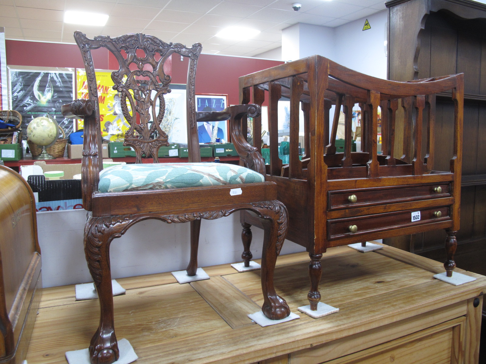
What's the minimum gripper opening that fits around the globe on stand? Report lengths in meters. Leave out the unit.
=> 0.23
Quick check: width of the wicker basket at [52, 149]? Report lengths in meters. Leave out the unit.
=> 0.29
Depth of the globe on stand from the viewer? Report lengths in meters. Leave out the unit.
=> 3.77
